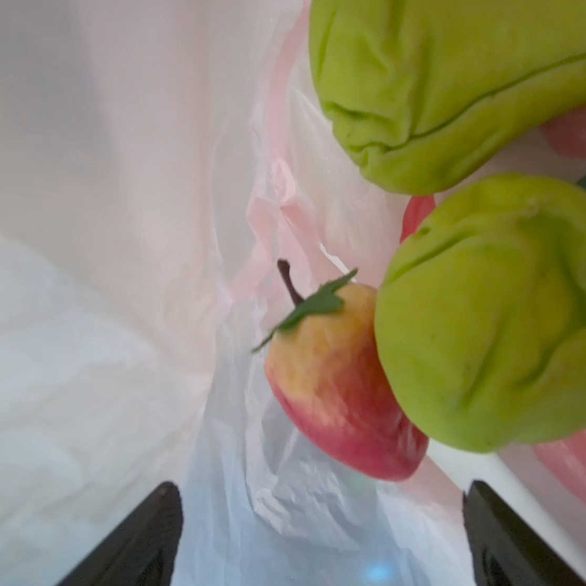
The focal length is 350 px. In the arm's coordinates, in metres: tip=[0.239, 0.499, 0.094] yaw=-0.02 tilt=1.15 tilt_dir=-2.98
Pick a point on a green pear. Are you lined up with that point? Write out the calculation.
Green pear: pixel (515, 332)
Where the gripper would land if lowered vertically: (424, 452)
Error right in the image ~ 0.009 m
Error up in the image ~ 0.050 m
Image right, in the arm's axes = (cos(yaw), sin(yaw)) = (cos(-0.02), sin(-0.02)) = (1.000, -0.020)
Image up, in the arm's axes = (-sin(yaw), cos(yaw)) = (0.020, 1.000)
Move = error right * image right + error up * image up = 0.009 * (1.000, -0.020) + 0.050 * (0.020, 1.000) = (0.010, 0.050) m
New position = tip + move = (0.239, 0.499) + (0.010, 0.050) = (0.249, 0.549) m
Length of the move = sqrt(0.010**2 + 0.050**2) = 0.051 m
Lined up (within 0.02 m)? 0.051 >= 0.02, so no
